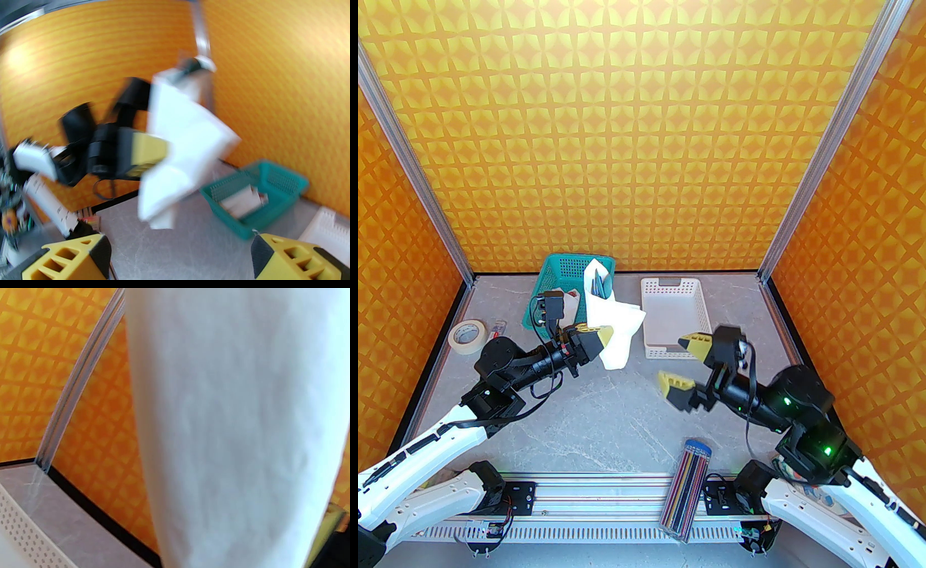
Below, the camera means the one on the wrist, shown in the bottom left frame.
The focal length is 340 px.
The camera sees the napkin at (239,418) at a depth of 4.5 centimetres.
The 3D distance between the napkin at (239,418) and the surface at (7,442) comes to 83.4 centimetres.
Of the surface at (64,350) and the surface at (58,555), the one farther from the camera is the surface at (64,350).
Of the surface at (145,507) and the surface at (188,345), the one sitting further away is the surface at (145,507).
Depth-wise, of the surface at (234,333) and the surface at (7,442), the nearer is the surface at (234,333).
